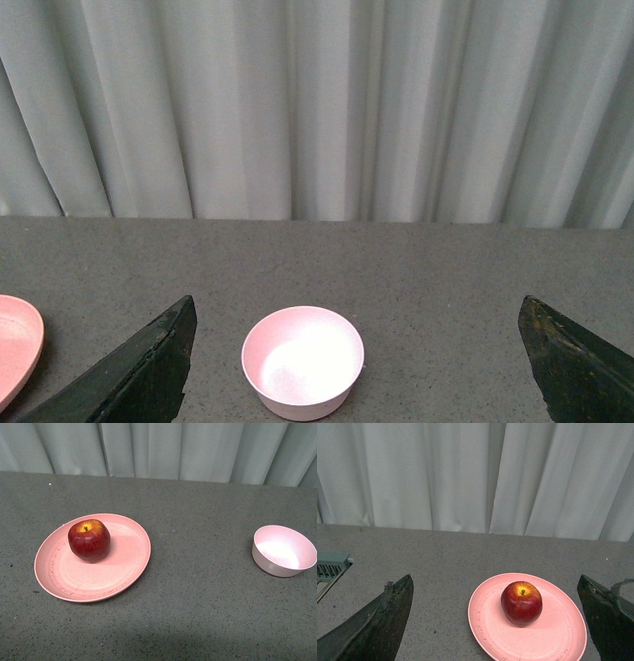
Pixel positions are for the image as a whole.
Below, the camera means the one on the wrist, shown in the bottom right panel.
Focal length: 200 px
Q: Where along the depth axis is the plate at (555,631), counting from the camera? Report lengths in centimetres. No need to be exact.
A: 38 centimetres
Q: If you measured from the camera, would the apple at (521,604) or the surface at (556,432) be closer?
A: the apple at (521,604)
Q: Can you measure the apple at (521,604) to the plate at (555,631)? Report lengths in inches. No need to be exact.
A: 4 inches
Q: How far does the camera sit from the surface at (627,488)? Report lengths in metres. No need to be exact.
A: 0.62 metres
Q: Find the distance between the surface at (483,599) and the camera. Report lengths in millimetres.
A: 431 millimetres
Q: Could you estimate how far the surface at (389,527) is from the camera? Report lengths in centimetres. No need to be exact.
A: 70 centimetres
